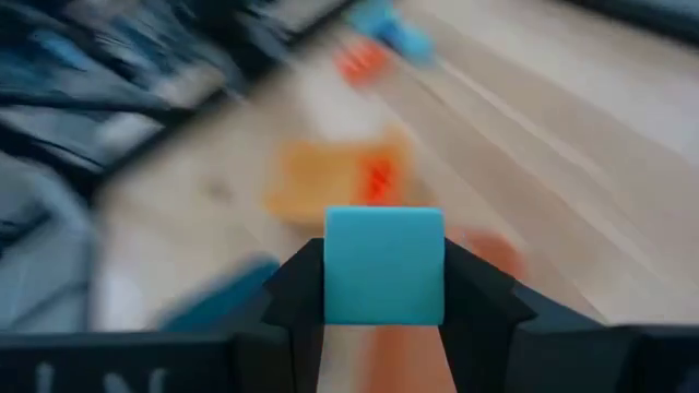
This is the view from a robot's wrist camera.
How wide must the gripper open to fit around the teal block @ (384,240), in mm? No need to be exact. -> 30 mm.
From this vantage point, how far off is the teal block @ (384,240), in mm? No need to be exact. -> 89 mm.
